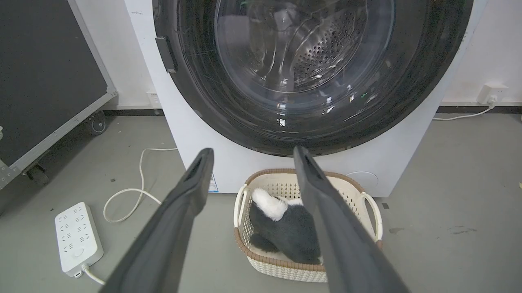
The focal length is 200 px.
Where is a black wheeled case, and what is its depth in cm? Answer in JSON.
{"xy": [40, 73], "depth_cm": 69.1}
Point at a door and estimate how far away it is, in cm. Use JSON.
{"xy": [195, 93], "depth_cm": 39.2}
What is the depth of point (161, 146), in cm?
90.1
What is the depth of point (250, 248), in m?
0.503
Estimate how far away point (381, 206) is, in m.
0.601
